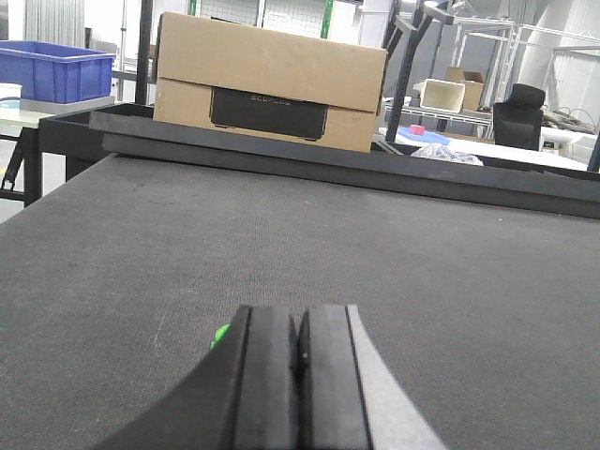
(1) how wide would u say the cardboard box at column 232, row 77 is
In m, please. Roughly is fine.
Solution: 0.21
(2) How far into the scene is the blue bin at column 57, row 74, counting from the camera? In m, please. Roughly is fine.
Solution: 1.42
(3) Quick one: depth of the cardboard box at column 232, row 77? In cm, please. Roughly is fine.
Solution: 94
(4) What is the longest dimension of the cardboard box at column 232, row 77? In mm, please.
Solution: 455
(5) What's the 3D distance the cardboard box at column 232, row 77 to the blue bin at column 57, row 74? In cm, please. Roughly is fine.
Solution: 77
